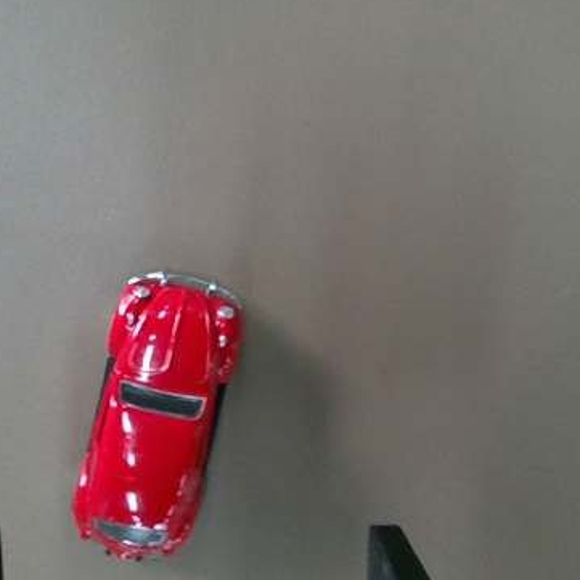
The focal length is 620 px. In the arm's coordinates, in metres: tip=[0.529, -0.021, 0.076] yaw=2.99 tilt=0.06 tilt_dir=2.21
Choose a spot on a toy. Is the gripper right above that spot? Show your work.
Toy: pixel (159, 415)
Spot straight below the gripper: (189, 458)
Offset right in the image ≈ -0.011 m
Offset up in the image ≈ 0.017 m
Image right, in the arm's axes = (cos(yaw), sin(yaw)) = (cos(2.99), sin(2.99)) = (-0.989, 0.151)
Image up, in the arm's axes = (-sin(yaw), cos(yaw)) = (-0.151, -0.989)
Move = offset right × image right + offset up × image up = -0.011 × (-0.989, 0.151) + 0.017 × (-0.151, -0.989) = (0.008, -0.018) m
Goal = tip + move = (0.529, -0.021) + (0.008, -0.018) = (0.537, -0.039) m
Length of the move = √(0.008² + (-0.018)²) = 0.01970 m
Lined up (within 0.02 m)? 0.01970 < 0.02, so yes
